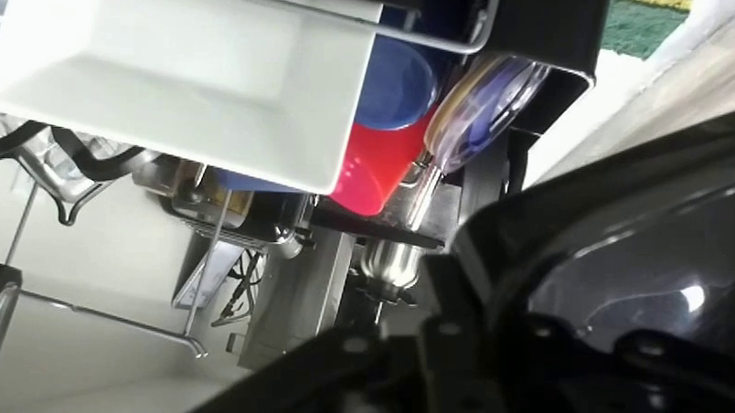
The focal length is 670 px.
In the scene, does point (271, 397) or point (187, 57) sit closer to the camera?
point (271, 397)

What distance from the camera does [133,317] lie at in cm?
126.2

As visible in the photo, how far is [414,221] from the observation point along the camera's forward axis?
1.657m

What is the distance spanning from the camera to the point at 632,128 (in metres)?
0.799

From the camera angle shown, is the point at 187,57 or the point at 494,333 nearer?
the point at 494,333

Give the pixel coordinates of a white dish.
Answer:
[183,60]

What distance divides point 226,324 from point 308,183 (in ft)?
5.280

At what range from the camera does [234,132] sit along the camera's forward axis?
12.95 inches

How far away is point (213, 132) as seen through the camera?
328 millimetres

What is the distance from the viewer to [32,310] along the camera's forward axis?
34.05 inches

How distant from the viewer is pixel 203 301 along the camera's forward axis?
1696 millimetres

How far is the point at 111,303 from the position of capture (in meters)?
1.140

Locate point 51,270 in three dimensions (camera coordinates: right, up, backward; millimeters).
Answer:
(-427, -87, -889)

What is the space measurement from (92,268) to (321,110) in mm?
818

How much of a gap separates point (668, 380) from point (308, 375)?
0.200 ft

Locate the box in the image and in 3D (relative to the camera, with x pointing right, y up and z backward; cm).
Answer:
[722, 251], at (9.3, -1.2, -18.0)

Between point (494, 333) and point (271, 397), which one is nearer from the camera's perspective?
point (271, 397)

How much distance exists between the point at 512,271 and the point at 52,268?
0.879 m

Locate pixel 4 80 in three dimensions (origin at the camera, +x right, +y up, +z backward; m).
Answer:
(-0.180, 0.062, -0.326)
